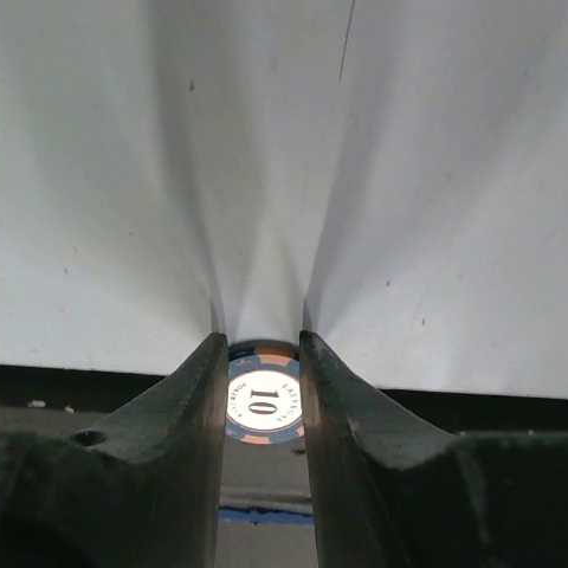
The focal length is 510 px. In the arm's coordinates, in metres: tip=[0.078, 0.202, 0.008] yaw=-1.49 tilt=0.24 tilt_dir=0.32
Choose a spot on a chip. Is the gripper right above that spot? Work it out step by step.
Chip: pixel (263, 391)
Spot straight below the gripper: (263, 344)
Offset right in the picture: about 0.001 m
Offset up in the picture: about -0.017 m
Picture right, in the arm's axes = (cos(yaw), sin(yaw)) = (cos(-1.49), sin(-1.49)) = (0.081, -0.997)
Picture up, in the arm's axes = (-sin(yaw), cos(yaw)) = (0.997, 0.081)
Move = offset right * picture right + offset up * picture up = 0.001 * (0.081, -0.997) + (-0.017) * (0.997, 0.081) = (-0.017, -0.002) m
New position = tip + move = (0.078, 0.202) + (-0.017, -0.002) = (0.061, 0.200) m
Distance to move = sqrt((-0.017)^2 + (-0.002)^2) = 0.017 m
Lined up (within 0.02 m)? 0.017 < 0.02, so yes
